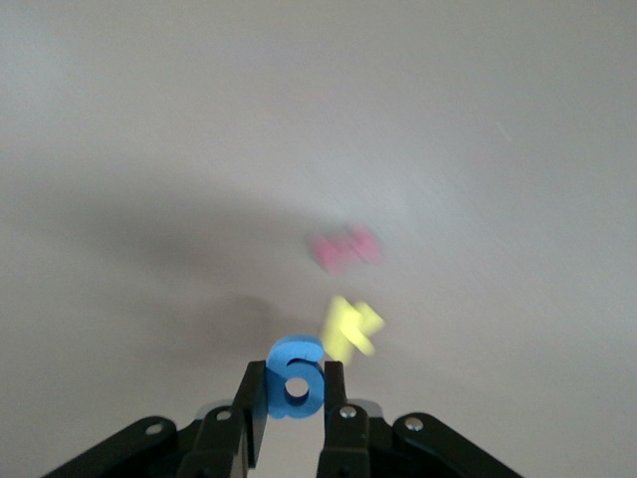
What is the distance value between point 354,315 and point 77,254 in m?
0.155

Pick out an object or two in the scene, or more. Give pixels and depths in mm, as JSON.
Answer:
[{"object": "red squiggle", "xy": [344, 247], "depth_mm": 214}]

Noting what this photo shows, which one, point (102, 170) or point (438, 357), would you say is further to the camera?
point (438, 357)

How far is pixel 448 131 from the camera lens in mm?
212

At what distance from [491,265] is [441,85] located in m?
0.105

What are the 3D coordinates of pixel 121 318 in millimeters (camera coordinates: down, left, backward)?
(43, 109, -210)

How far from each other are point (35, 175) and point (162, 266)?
0.264 ft

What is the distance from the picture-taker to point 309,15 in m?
0.201

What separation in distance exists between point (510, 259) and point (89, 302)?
0.778 feet

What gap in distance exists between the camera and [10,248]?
20.3 centimetres

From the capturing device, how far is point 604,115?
0.710 ft

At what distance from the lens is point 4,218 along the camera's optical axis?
20.1cm

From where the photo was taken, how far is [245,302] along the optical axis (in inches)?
8.43

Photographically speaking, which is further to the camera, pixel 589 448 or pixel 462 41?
pixel 589 448

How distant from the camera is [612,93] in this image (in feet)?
0.707

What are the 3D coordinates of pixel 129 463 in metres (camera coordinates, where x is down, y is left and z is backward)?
(0.056, 0.048, -0.096)

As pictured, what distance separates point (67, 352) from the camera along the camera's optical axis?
0.210m
